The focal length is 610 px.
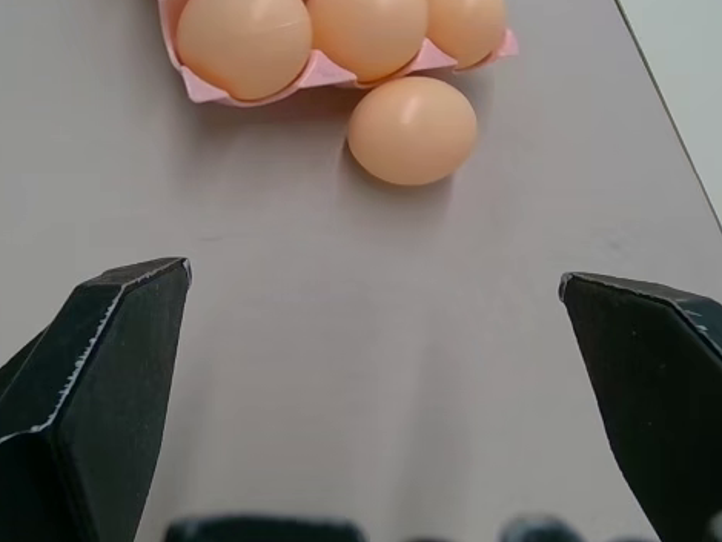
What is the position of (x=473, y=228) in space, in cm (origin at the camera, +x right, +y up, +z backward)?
(4.2, 1.6, -23.1)

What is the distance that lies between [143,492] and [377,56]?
165 millimetres

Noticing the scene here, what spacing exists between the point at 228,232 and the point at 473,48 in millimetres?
115

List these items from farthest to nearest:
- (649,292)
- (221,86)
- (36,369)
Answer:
(221,86), (649,292), (36,369)

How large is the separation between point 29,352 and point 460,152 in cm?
17.2

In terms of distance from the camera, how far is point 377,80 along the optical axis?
0.214 meters

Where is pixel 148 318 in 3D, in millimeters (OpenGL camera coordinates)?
(-29, -6, -81)

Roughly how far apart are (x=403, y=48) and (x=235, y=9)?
5.9 cm

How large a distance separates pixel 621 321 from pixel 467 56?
167 mm

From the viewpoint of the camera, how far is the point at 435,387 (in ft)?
0.661

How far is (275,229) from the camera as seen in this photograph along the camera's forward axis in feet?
0.658

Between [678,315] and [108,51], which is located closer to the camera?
[678,315]

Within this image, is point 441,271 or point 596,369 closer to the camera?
point 596,369

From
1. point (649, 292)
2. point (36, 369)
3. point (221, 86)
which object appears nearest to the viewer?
point (36, 369)

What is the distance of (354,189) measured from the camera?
0.218 m

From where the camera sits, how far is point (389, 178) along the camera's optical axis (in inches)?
8.37

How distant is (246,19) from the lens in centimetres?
17.9

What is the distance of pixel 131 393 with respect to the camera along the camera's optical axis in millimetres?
74

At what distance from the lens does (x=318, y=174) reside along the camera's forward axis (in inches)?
8.44

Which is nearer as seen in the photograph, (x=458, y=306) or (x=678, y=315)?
(x=678, y=315)

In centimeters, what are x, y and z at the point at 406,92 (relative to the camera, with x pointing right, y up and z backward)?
(1.5, 6.1, -20.6)

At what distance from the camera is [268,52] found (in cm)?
18.2
